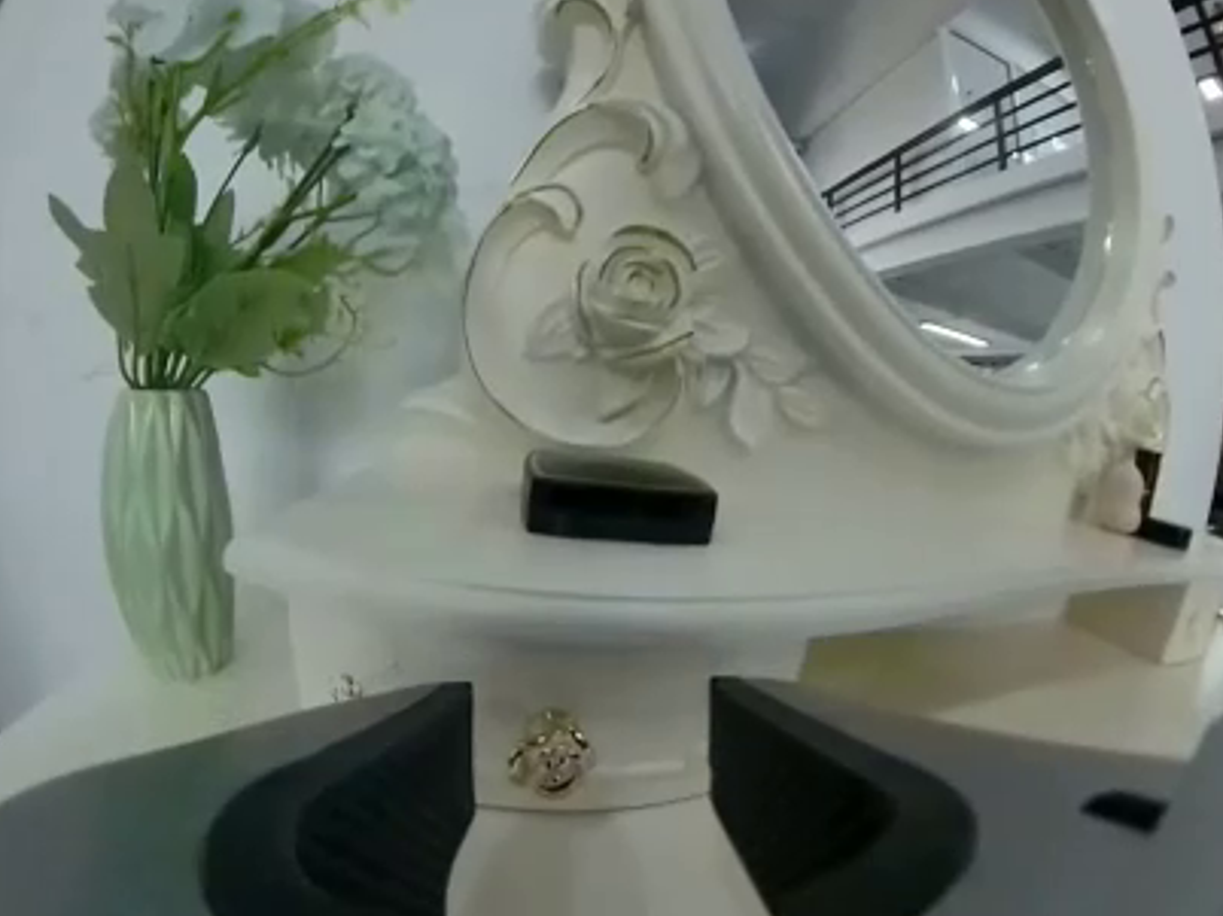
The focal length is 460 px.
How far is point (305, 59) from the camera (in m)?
0.107
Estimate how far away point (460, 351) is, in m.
0.244
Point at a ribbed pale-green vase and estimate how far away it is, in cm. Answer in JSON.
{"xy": [168, 527], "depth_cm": 13.9}
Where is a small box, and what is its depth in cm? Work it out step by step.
Pixel: (619, 494)
Opposite edges: (525, 491), (716, 508)
Apparent span = √((716 - 525)² + (508 - 491)²) = 192 px
True span ≈ 6.4 cm
Distance = focal length × true span / apparent span = 460 × 6.4 / 192 = 15.3 cm
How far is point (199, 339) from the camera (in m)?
0.140
